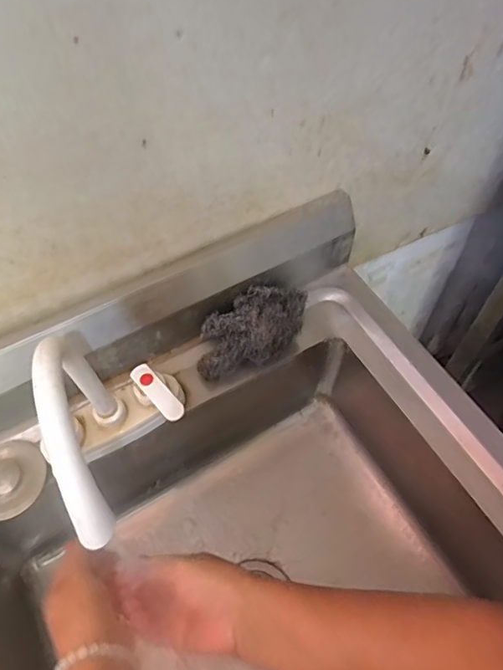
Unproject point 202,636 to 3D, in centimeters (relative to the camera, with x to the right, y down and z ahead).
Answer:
(-4.0, 24.8, 41.3)

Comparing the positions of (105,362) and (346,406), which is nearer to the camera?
(105,362)

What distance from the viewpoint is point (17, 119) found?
378mm

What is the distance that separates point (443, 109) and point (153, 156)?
1.233 ft

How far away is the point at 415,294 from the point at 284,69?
669 mm

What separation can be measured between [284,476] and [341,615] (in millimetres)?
368

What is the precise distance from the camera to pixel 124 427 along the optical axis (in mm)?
556

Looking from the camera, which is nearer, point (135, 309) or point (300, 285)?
point (135, 309)

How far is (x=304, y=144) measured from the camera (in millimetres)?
549

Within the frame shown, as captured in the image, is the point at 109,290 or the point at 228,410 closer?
the point at 109,290

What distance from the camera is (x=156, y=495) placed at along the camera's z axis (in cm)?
73.8

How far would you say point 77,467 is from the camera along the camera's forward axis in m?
0.323

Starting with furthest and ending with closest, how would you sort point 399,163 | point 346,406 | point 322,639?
point 346,406, point 399,163, point 322,639

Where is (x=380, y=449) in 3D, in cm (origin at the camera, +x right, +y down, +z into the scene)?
(18.3, 16.3, 71.3)

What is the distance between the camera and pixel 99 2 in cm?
34.9

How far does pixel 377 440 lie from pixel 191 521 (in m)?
0.292

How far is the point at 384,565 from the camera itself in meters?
0.673

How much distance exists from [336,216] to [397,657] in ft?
1.527

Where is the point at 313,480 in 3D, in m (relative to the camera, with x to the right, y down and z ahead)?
(0.090, 0.211, 0.728)

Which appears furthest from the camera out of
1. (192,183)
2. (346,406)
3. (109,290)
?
(346,406)

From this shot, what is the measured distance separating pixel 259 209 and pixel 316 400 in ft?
1.134

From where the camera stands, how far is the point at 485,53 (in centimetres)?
57.8

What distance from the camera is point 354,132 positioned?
56.9cm
